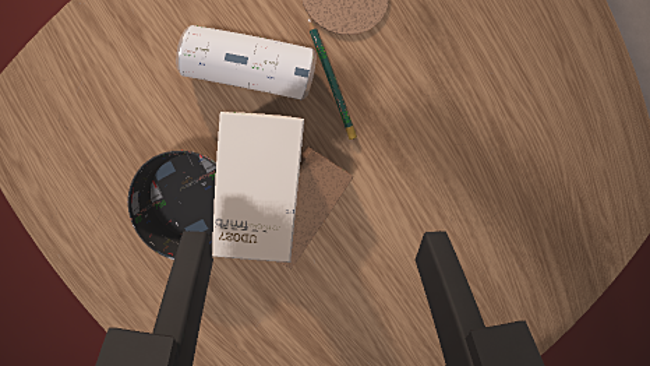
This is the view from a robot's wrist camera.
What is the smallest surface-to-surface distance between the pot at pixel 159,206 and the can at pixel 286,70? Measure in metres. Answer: 0.073
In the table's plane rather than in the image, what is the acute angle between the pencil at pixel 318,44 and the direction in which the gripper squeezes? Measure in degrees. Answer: 69
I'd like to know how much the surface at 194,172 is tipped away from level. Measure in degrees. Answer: 0
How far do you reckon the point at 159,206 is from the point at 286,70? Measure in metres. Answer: 0.207
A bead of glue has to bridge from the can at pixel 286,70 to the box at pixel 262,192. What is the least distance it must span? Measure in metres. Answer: 0.020
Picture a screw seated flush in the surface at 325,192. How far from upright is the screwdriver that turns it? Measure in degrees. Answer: 0
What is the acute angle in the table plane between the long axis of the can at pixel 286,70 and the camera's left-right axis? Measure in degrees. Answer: 13
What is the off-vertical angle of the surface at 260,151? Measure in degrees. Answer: 90
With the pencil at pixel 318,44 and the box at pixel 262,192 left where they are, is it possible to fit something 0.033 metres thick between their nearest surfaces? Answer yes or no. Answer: yes
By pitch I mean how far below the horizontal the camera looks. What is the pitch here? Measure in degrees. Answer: 76
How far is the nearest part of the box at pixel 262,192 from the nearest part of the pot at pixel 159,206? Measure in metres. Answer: 0.012
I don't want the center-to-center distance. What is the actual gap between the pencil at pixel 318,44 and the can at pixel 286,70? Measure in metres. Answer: 0.011
